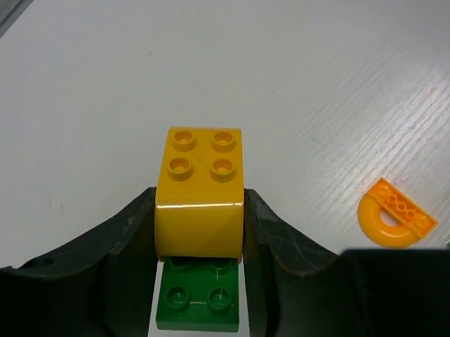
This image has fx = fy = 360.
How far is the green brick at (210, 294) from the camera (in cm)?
13.8
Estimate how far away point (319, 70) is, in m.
0.300
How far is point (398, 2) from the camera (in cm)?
29.2
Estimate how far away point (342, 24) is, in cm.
30.3
